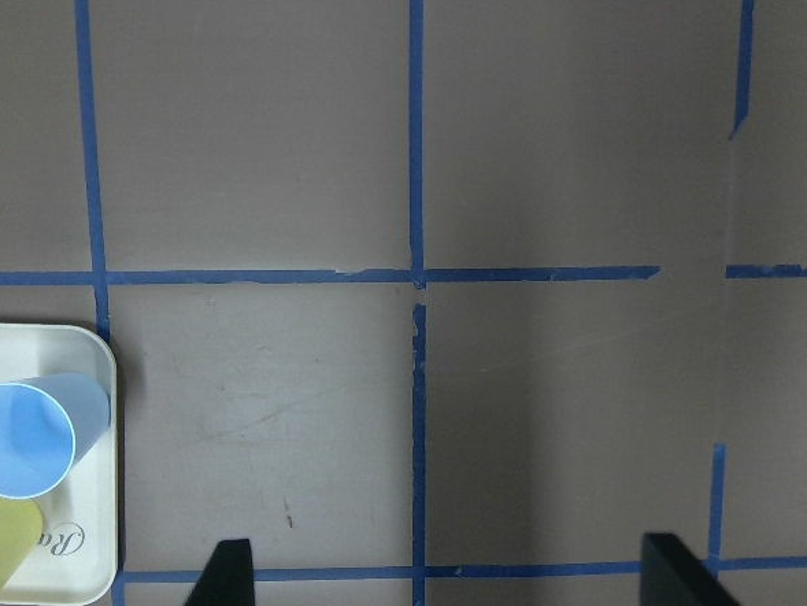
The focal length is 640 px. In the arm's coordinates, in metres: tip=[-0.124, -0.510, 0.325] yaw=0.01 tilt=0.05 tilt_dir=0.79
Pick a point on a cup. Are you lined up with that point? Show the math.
Cup: at (26, 429)
Spot straight below the gripper: (399, 362)
Error right in the image ≈ -0.275 m
Error up in the image ≈ -0.040 m
Image right, in the arm's axes = (cos(yaw), sin(yaw)) = (cos(0.01), sin(0.01)) = (1.000, 0.010)
Image up, in the arm's axes = (-sin(yaw), cos(yaw)) = (-0.010, 1.000)
Move = error right × image right + error up × image up = -0.275 × (1.000, 0.010) + (-0.040) × (-0.010, 1.000) = (-0.275, -0.043) m
New position = tip + move = (-0.124, -0.510) + (-0.275, -0.043) = (-0.399, -0.553) m
Distance to move = √((-0.275)² + (-0.043)²) = 0.278 m
Lined up (within 0.02 m)? 0.278 ≥ 0.02, so no
